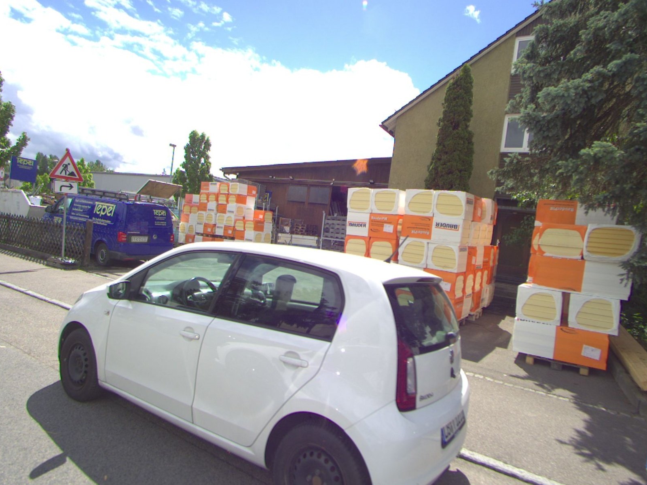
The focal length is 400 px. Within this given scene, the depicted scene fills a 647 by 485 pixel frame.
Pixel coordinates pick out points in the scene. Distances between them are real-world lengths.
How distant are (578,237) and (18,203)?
17515 millimetres

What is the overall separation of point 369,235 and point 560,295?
376 centimetres

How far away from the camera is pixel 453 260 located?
7387 mm

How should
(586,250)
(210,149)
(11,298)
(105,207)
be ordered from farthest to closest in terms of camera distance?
(210,149) > (105,207) > (11,298) > (586,250)

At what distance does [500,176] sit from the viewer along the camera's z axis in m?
6.87

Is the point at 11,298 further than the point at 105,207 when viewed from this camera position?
No

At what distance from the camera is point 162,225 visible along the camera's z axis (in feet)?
40.4

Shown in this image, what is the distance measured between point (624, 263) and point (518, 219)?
918 centimetres

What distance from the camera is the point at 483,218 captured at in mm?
8260

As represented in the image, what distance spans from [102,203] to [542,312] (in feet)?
38.7

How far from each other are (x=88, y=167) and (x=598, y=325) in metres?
53.7

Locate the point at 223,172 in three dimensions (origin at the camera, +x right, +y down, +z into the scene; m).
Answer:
(-6.87, -4.65, 27.85)

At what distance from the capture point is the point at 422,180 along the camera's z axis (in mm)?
15372

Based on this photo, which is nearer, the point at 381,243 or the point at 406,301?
the point at 406,301

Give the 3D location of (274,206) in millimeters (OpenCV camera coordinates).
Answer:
(-3051, -2149, 24974)

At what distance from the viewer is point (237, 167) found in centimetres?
2716

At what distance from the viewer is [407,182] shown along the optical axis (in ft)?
51.4

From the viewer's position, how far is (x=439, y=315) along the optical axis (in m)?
3.11

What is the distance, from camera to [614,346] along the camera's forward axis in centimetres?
660

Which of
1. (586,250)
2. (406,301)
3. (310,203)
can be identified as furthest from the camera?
(310,203)

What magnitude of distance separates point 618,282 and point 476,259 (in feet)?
9.37

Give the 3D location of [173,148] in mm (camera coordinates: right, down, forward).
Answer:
(-10315, -6177, 27909)
